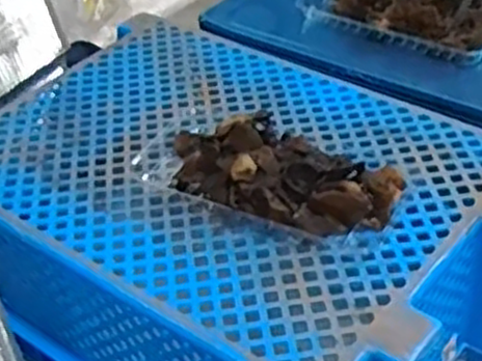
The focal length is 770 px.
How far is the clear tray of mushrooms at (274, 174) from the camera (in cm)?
68.4
